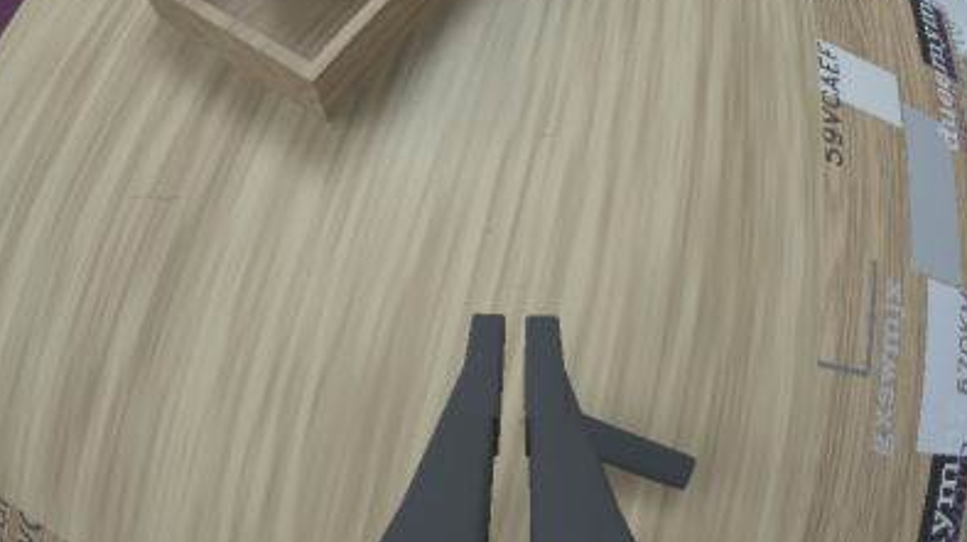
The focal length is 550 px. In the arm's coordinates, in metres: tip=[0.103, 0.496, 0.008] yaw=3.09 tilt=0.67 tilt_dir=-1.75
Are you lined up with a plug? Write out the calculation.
Plug: pixel (636, 454)
Where the gripper would land, going straight down: (501, 350)
Error right in the picture ≈ 0.038 m
Error up in the picture ≈ -0.031 m
Picture right, in the arm's axes = (cos(yaw), sin(yaw)) = (cos(3.09), sin(3.09)) = (-0.999, 0.052)
Picture up, in the arm's axes = (-sin(yaw), cos(yaw)) = (-0.052, -0.999)
Move = error right × picture right + error up × picture up = 0.038 × (-0.999, 0.052) + (-0.031) × (-0.052, -0.999) = (-0.036, 0.033) m
Target = tip + move = (0.103, 0.496) + (-0.036, 0.033) = (0.067, 0.529) m
Length of the move = √((-0.036)² + 0.033²) = 0.049 m
Lined up (within 0.02 m)? 0.049 ≥ 0.02, so no
